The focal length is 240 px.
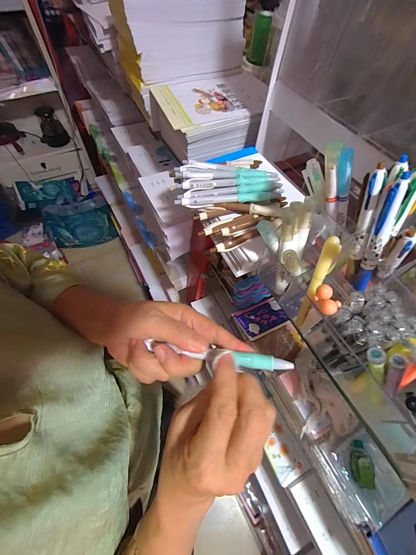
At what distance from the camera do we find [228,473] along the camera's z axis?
0.541 ft

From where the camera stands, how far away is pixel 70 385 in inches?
10.03

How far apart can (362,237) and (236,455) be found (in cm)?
22.0

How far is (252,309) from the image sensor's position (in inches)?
19.51

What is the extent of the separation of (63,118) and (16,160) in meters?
0.39

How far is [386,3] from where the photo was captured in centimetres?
25.4

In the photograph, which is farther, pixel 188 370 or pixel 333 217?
pixel 333 217

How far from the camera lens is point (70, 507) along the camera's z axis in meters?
0.19

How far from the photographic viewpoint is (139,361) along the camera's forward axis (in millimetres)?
211

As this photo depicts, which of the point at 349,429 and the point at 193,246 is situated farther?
the point at 193,246

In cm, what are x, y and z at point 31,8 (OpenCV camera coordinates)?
(-80.6, -122.1, 111.1)

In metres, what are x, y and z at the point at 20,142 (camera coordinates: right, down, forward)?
(-1.157, -0.836, 1.509)

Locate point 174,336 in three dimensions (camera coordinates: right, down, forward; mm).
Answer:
(-30, 52, 218)

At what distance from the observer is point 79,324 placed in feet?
0.92

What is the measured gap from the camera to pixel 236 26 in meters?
0.44

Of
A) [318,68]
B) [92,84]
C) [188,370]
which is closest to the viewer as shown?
[188,370]

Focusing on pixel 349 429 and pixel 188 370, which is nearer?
pixel 188 370

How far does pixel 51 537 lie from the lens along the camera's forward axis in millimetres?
181

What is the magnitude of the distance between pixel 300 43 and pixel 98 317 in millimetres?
440

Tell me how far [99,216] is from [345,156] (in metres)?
1.49

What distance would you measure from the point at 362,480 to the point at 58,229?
1671 millimetres

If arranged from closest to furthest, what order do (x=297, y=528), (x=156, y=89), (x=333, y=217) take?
1. (x=333, y=217)
2. (x=156, y=89)
3. (x=297, y=528)

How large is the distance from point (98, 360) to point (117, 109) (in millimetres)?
770
